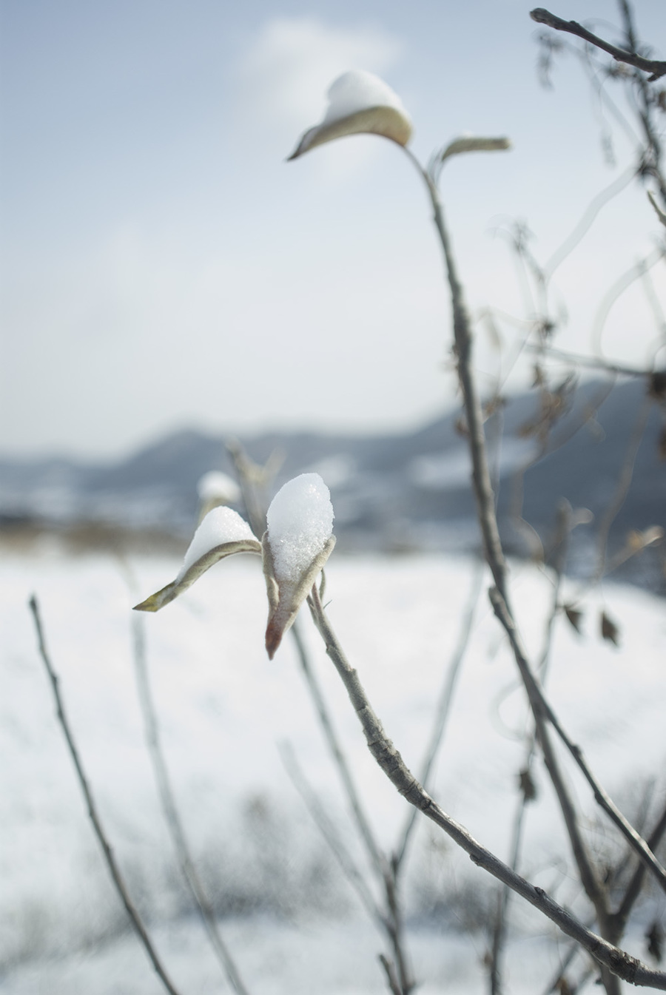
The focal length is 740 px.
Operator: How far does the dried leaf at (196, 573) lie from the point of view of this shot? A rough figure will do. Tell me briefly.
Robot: Looks like 20 centimetres.
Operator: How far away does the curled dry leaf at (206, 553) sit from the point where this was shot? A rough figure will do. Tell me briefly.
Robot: Around 20 centimetres.
